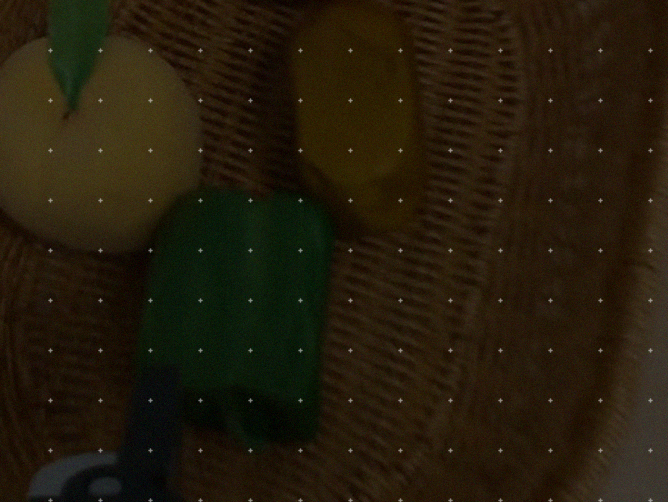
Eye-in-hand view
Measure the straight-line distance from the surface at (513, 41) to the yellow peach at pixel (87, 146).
~7.5 inches
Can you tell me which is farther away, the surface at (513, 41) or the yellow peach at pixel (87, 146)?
The surface at (513, 41)
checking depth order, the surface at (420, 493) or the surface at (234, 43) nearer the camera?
The surface at (420, 493)
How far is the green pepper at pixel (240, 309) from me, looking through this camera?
~14.7 inches
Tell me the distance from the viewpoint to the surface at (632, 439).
~17.1 inches
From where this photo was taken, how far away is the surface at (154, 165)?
~15.6 inches
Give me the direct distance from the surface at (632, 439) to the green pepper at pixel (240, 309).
~6.3 inches
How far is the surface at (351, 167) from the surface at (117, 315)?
~4.3 inches
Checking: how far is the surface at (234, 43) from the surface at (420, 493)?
~7.9 inches
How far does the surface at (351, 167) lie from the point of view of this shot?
~15.9 inches
